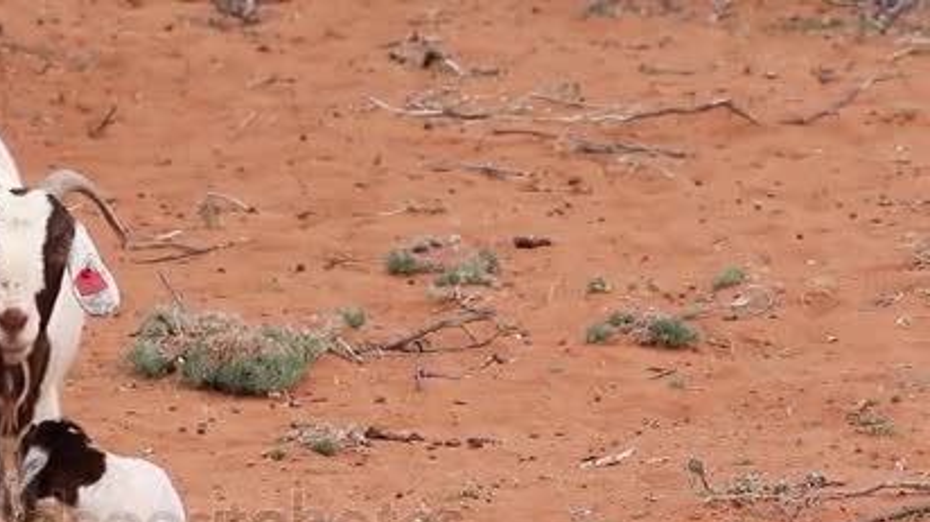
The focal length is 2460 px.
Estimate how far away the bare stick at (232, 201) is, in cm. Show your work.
Endpoints: (208, 192), (257, 210)
Physical size ~ 29.4 cm
Apparent size = sqrt((257 - 208)**2 + (210 - 192)**2) = 52 px
Depth = focal length * physical size / apparent size = 2460 * 29.4 / 52 = 1390.8 cm
